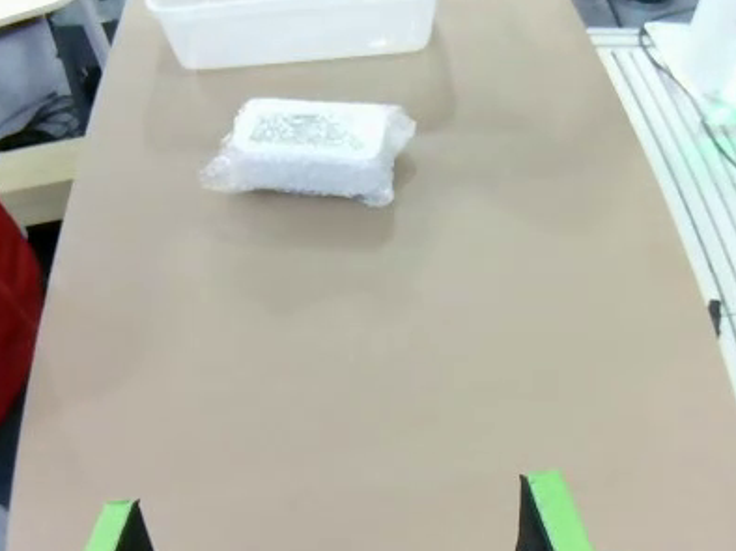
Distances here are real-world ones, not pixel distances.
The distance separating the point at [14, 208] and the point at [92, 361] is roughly 1.29 m.
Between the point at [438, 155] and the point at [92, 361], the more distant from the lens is the point at [438, 155].
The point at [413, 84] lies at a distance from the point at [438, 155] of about 0.11 m.
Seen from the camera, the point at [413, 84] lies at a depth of 0.72 m.
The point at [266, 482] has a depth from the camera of 0.48 m.
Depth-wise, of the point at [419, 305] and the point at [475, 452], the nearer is the point at [475, 452].
